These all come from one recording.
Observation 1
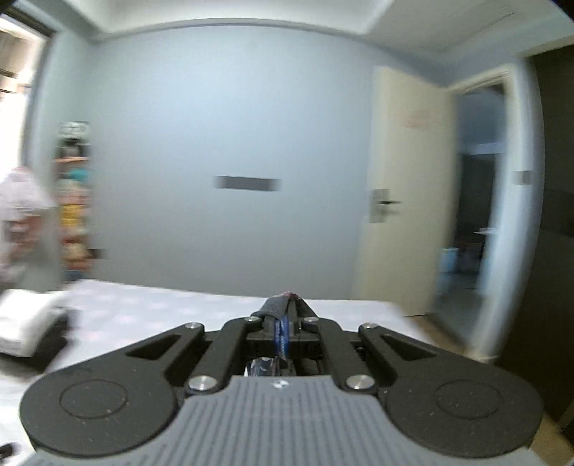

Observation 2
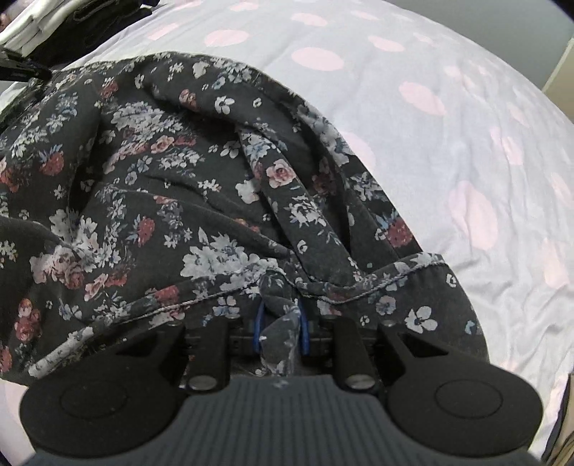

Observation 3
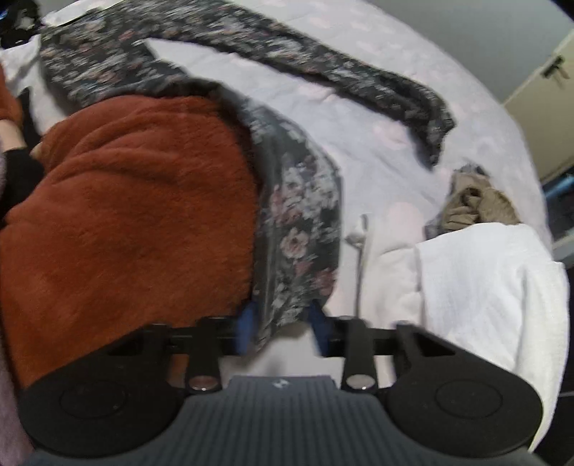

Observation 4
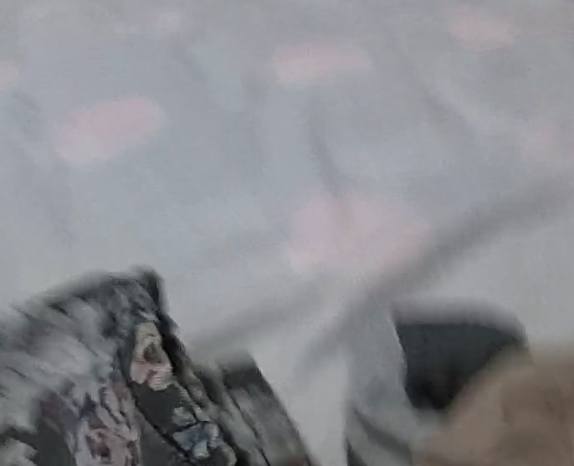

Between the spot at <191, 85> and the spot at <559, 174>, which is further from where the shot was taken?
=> spot at <191, 85>
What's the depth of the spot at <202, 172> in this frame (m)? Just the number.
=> 0.35
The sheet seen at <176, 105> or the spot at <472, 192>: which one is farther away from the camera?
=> sheet seen at <176, 105>
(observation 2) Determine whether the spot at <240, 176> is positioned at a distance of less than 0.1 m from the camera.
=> no
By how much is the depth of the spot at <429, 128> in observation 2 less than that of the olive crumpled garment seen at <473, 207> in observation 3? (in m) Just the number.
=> 0.06
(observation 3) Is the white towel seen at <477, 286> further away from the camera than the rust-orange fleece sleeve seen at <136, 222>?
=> yes
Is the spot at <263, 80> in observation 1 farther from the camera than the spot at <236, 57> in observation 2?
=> yes
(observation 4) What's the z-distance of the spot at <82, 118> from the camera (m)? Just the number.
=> 0.42
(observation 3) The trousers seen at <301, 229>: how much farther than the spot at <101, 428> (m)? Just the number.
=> 0.16
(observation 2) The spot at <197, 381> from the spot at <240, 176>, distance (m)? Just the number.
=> 0.19
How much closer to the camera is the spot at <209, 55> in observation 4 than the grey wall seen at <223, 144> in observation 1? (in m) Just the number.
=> 1.28
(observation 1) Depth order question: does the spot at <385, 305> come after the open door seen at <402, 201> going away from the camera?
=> no
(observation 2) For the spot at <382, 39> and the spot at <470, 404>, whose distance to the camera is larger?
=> spot at <382, 39>
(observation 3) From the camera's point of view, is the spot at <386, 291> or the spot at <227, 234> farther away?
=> spot at <386, 291>
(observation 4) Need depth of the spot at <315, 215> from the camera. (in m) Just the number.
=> 0.31
